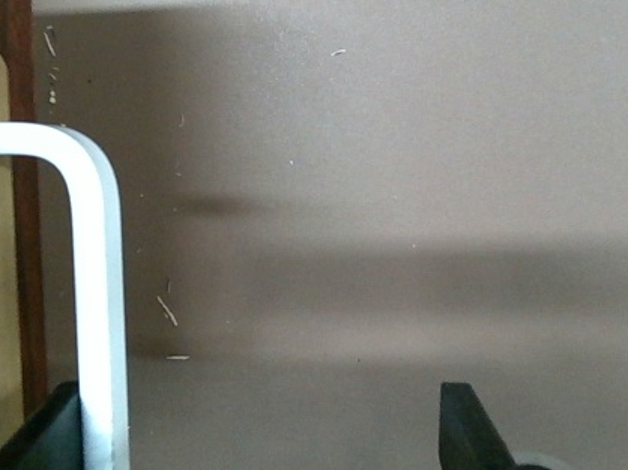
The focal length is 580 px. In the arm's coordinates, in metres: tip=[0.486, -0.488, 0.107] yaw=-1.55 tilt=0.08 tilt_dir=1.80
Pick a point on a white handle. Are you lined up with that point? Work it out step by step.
White handle: pixel (86, 170)
Going straight down, the gripper lands at: (304, 280)
Error right in the image ≈ -0.039 m
Error up in the image ≈ 0.067 m
Image right, in the arm's axes = (cos(yaw), sin(yaw)) = (cos(-1.55), sin(-1.55)) = (0.021, -1.000)
Image up, in the arm's axes = (-sin(yaw), cos(yaw)) = (1.000, 0.021)
Move = error right × image right + error up × image up = -0.039 × (0.021, -1.000) + 0.067 × (1.000, 0.021) = (0.066, 0.040) m
Goal = tip + move = (0.486, -0.488) + (0.066, 0.040) = (0.552, -0.448) m
Length of the move = √(0.066² + 0.040²) = 0.077 m
Lined up (within 0.02 m)? 0.077 ≥ 0.02, so no
